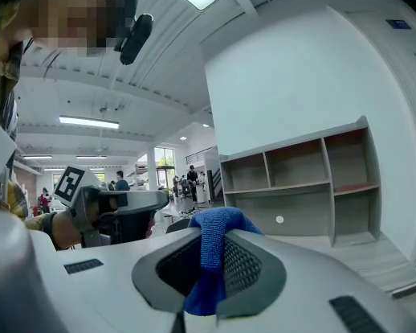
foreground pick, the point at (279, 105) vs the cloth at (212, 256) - The cloth at (212, 256).
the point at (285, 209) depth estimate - 66cm.
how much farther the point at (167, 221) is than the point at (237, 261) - 334cm.
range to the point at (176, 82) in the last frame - 188cm.
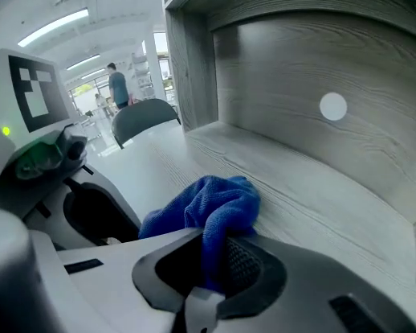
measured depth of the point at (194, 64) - 26cm.
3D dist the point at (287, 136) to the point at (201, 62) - 30cm.
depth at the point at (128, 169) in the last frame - 25cm.
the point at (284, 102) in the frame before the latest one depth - 66cm.
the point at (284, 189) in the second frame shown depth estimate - 17cm.
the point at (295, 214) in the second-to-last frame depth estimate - 62cm.
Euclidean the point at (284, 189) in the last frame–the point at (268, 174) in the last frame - 4cm.
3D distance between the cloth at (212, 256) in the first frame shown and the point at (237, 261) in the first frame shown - 2cm.
